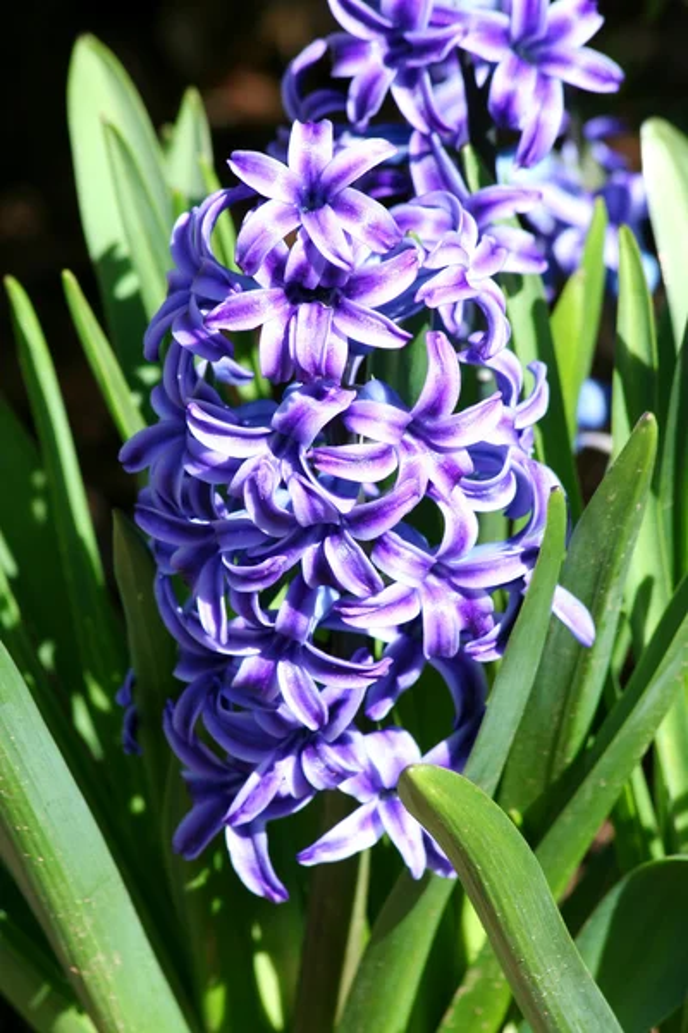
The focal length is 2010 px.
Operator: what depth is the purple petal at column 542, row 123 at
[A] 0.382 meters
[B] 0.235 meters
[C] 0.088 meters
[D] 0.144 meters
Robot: A
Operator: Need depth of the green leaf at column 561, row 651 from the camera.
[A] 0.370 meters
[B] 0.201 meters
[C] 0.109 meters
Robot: A
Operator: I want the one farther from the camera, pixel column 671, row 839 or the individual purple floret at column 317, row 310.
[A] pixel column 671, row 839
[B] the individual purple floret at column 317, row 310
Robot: A
